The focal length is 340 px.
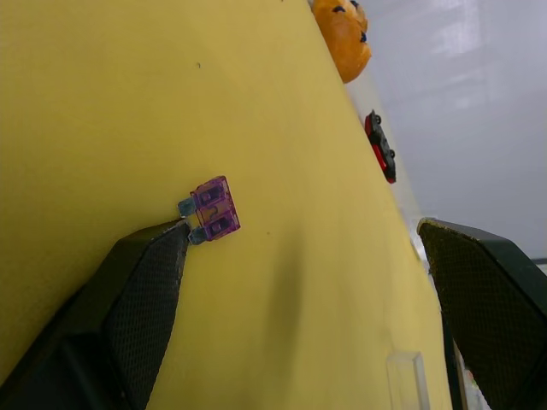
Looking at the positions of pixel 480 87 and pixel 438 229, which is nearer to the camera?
pixel 438 229

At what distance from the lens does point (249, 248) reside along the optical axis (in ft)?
0.407

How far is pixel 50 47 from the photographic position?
0.248 ft

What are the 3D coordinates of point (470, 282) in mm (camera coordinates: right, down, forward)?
(44, 17, 74)

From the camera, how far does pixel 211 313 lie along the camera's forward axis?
0.330 feet

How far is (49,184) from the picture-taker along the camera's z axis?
2.70 inches

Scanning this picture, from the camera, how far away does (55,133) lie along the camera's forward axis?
73 millimetres

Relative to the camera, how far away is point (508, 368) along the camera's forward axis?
63mm

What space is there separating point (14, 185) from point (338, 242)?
177 mm

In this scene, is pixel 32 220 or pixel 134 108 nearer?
pixel 32 220

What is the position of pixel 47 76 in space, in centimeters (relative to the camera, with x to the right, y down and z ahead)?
(-5.0, -2.9, 7.4)

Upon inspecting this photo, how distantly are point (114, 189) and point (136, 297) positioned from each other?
1.20 inches

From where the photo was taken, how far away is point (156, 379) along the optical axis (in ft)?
0.257

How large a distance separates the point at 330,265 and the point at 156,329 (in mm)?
132

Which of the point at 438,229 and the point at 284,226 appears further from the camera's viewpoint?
the point at 284,226

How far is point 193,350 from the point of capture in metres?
0.090

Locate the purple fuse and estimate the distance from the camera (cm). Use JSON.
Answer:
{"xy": [213, 209], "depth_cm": 10.2}
